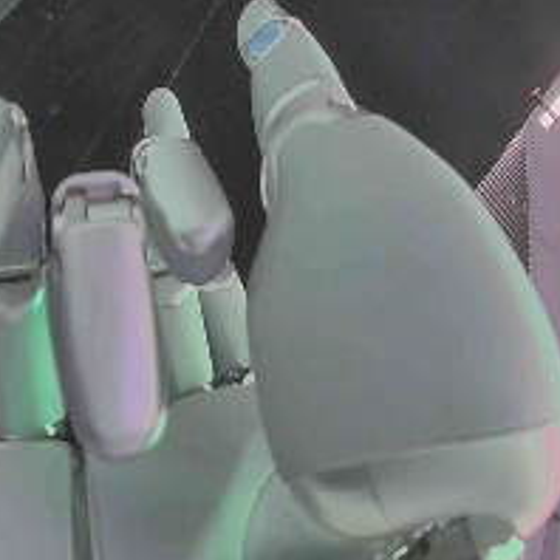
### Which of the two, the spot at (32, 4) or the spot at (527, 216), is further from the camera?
the spot at (527, 216)

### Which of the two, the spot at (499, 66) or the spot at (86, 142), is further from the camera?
the spot at (499, 66)

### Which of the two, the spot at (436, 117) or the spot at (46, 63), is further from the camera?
the spot at (436, 117)

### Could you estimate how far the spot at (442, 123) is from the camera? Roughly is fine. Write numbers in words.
one hundred centimetres

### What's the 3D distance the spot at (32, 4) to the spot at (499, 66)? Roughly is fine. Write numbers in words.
one hundred seventeen centimetres

